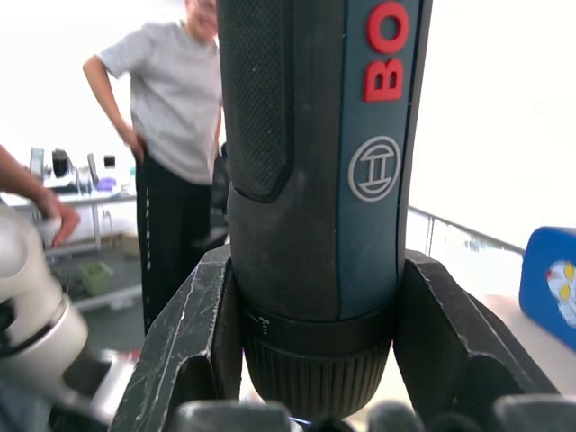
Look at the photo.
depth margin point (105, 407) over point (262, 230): 0.229 meters
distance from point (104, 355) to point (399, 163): 0.356 meters
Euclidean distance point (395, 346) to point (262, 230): 0.045 meters
